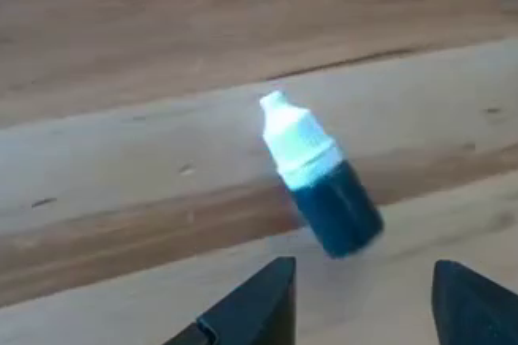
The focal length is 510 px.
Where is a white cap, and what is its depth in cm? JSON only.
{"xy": [303, 149], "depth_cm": 13.9}
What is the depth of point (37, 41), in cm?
13.0
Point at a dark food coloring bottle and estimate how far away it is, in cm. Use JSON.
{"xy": [339, 209], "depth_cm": 14.3}
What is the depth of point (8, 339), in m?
0.133
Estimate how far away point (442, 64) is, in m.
0.167
